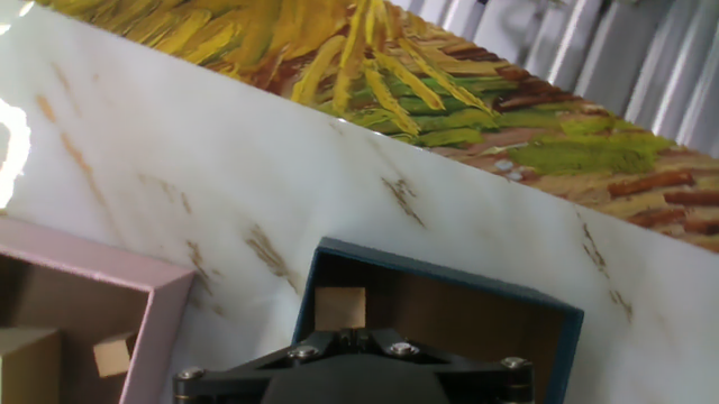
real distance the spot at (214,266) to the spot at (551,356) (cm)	21.2
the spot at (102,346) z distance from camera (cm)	30.3
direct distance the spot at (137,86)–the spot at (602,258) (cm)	32.5
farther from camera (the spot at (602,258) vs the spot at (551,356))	spot at (602,258)
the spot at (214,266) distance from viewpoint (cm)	32.9
